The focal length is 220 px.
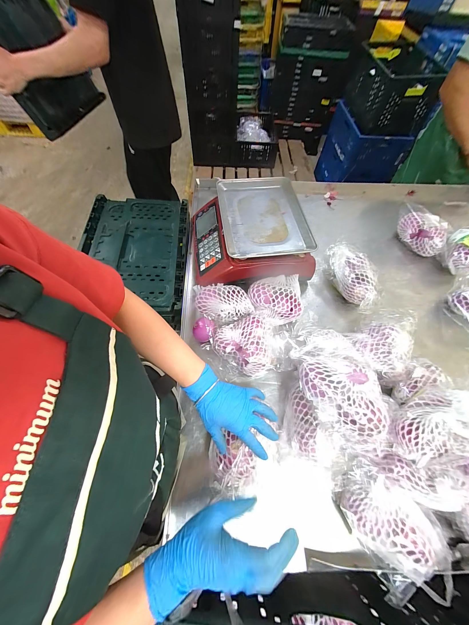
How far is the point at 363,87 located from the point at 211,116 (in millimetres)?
1246

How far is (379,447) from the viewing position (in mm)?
421

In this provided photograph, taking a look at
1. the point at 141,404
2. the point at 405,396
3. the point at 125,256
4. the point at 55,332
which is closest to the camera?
the point at 55,332

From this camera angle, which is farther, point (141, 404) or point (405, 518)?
point (405, 518)

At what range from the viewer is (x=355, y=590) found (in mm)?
451

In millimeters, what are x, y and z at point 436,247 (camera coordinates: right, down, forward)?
(640, -205, 698)

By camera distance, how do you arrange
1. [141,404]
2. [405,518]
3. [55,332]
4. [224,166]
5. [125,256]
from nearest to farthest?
1. [55,332]
2. [141,404]
3. [405,518]
4. [125,256]
5. [224,166]

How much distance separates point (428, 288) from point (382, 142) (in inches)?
56.10

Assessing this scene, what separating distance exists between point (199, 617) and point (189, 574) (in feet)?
0.541

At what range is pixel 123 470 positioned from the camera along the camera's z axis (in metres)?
0.205

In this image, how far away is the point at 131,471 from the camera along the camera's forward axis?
21.1 centimetres

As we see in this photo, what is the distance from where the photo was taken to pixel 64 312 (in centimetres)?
20.0

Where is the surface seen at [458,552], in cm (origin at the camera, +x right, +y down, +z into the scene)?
(41.0, 44.0, 40.4)

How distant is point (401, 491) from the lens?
0.395 m

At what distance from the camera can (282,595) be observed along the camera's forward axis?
40.1 centimetres

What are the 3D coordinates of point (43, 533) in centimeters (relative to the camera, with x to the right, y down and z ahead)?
(-12.9, 15.0, 14.9)

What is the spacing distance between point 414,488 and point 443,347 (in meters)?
0.395

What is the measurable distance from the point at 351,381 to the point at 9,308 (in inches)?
18.86

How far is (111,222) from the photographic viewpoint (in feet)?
3.131

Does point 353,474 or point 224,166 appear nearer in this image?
point 353,474

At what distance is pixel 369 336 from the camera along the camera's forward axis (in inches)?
21.13

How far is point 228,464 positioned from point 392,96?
2020 millimetres

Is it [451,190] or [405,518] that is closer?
[405,518]
